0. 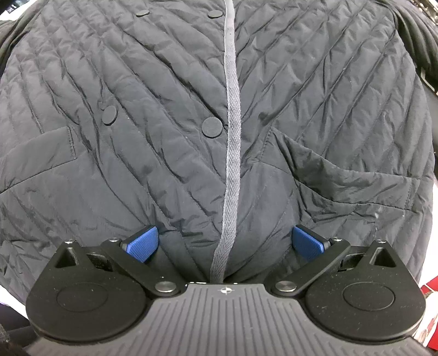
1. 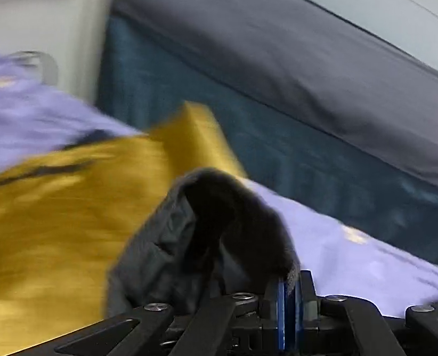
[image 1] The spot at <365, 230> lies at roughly 97 cm from the camera.
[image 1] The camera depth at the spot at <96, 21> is 73 cm.
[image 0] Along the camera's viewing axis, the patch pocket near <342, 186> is 25 cm out.
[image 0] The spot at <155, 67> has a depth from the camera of 27 cm.
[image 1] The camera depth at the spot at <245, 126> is 105 cm.
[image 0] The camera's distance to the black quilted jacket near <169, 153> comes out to 27 cm.
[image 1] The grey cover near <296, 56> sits 99 cm from the camera.
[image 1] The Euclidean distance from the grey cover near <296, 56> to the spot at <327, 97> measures 17 cm.
